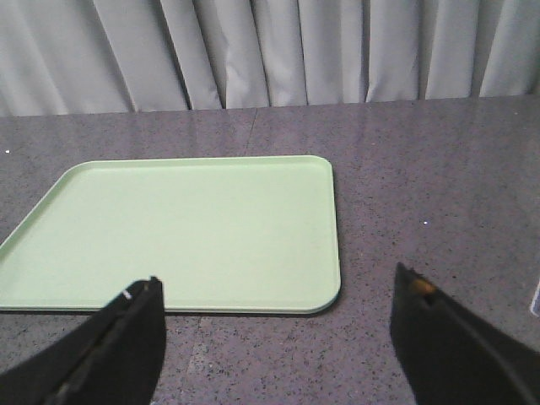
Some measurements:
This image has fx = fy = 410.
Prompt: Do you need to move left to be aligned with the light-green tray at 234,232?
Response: yep

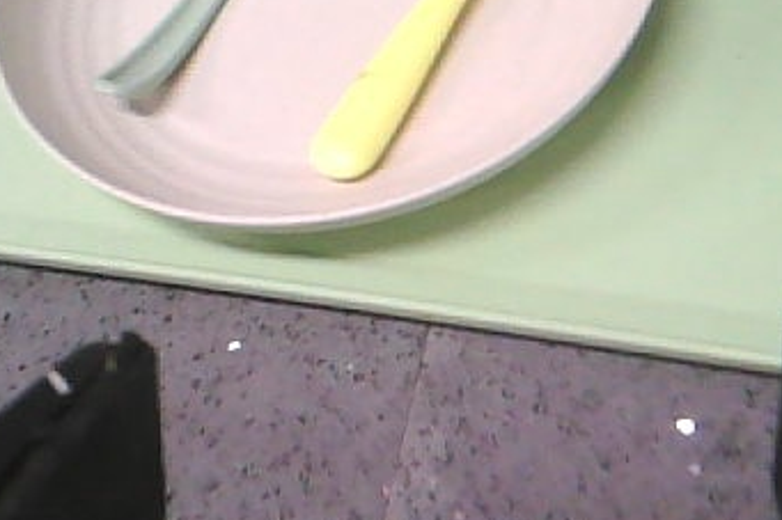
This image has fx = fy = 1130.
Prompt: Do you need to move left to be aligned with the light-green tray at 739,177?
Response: nope

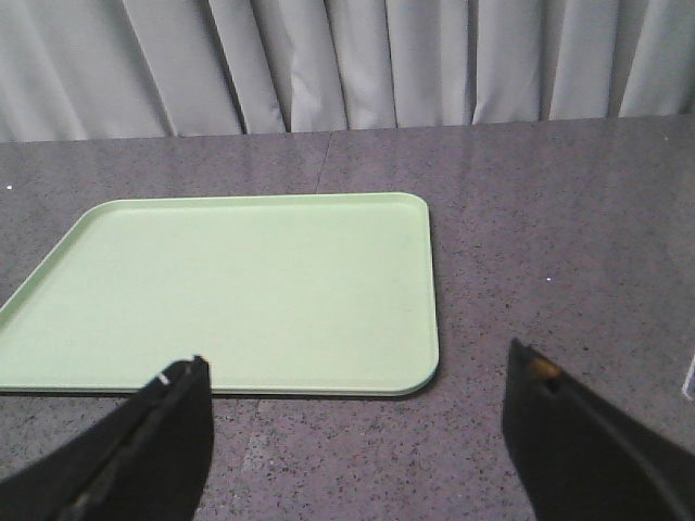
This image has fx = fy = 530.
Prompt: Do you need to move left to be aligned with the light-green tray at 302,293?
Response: yep

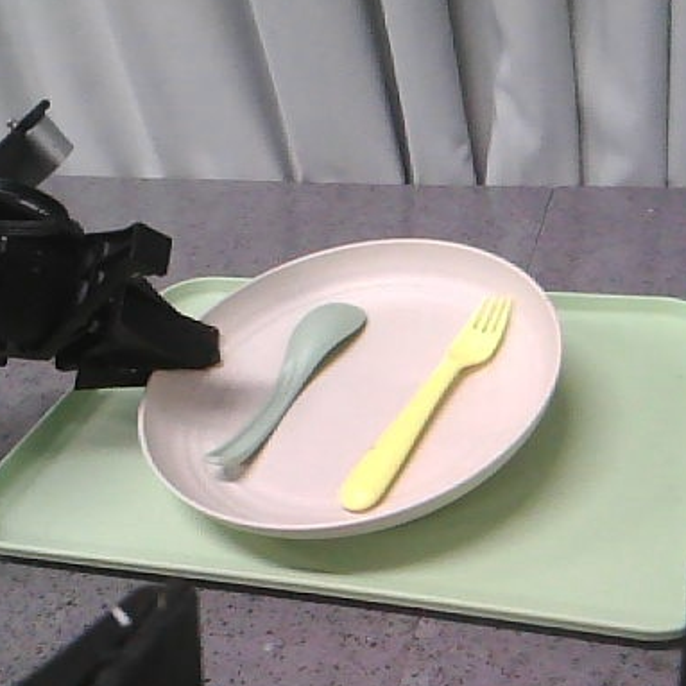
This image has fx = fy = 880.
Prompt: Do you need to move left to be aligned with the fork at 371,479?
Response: yep

